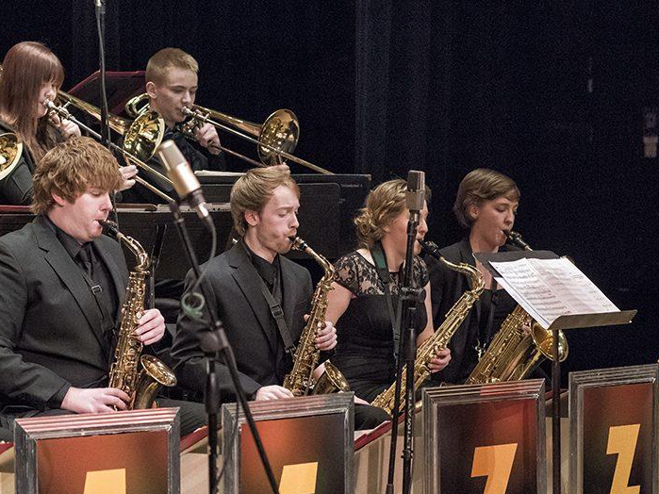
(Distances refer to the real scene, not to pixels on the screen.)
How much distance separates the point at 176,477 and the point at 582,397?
2193mm

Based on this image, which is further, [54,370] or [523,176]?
[523,176]

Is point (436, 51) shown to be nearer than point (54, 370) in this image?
No

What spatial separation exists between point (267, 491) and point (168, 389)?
293cm

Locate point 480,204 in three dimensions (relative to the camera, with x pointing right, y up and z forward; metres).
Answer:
(0.59, 0.17, 11.82)

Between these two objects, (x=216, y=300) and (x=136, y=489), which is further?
(x=216, y=300)

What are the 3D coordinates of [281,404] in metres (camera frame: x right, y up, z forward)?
(-0.13, -0.41, 7.90)

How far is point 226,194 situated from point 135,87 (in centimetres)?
182

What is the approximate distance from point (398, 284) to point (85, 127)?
225 cm

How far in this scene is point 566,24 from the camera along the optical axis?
14068mm

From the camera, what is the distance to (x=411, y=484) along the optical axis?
8495 millimetres

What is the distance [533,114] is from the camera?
1422 cm

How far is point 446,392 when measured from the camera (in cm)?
865

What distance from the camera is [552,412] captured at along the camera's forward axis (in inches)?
367

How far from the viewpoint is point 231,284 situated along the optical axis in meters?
9.74

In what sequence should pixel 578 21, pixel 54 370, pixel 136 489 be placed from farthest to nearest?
pixel 578 21
pixel 54 370
pixel 136 489

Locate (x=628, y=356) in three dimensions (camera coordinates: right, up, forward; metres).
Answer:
(1.39, -0.51, 14.11)

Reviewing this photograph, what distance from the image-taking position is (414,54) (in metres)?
14.4

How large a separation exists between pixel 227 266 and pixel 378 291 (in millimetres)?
1013

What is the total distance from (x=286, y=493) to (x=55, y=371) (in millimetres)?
1061

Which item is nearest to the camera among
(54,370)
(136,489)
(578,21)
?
(136,489)

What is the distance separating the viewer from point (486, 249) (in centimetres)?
1189

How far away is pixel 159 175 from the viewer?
11.7 m
